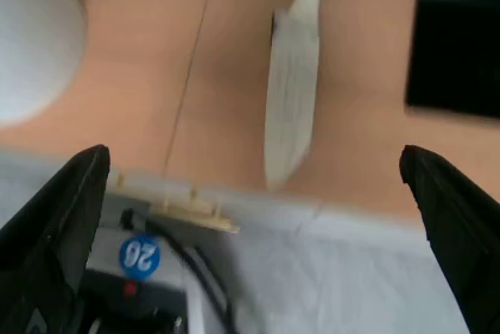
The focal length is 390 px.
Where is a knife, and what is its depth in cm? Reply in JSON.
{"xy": [292, 82], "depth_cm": 35.8}
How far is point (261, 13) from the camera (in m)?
0.39
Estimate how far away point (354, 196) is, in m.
0.34
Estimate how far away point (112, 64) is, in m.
0.39
